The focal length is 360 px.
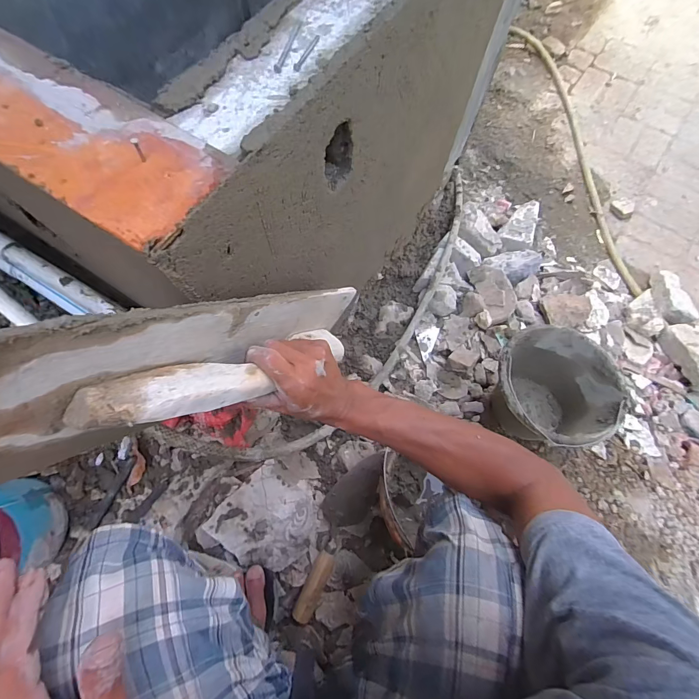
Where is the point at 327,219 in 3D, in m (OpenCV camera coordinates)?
(-0.028, -0.167, 0.469)

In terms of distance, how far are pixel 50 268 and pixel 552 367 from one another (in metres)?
1.01

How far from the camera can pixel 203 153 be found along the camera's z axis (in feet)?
0.91

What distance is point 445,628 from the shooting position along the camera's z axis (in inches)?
12.60

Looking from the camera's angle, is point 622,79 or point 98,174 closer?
point 98,174

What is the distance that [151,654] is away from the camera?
0.911 ft

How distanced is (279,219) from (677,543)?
3.228 feet

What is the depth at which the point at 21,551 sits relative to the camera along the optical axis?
49.0 cm

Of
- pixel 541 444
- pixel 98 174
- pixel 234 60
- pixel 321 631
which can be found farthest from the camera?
pixel 541 444

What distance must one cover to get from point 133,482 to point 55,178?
52.9 centimetres

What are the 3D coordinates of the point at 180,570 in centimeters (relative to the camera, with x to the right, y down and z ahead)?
(-15.0, 19.6, 32.1)

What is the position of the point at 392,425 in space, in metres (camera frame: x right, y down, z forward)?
(0.050, 0.090, 0.429)

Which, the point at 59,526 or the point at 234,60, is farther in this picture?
the point at 59,526

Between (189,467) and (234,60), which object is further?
(189,467)

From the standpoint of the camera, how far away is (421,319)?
3.147 ft

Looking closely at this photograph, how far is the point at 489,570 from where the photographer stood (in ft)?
1.07

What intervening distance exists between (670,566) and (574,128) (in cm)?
138.1

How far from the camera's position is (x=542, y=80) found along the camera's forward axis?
1.39 metres

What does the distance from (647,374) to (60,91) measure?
1202mm

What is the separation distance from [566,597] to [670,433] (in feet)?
2.81

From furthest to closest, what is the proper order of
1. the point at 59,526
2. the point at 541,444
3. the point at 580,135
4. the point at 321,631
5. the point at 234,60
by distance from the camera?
the point at 580,135 > the point at 541,444 > the point at 321,631 > the point at 59,526 > the point at 234,60

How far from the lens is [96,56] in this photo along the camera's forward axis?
2.012ft

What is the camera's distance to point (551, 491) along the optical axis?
377mm
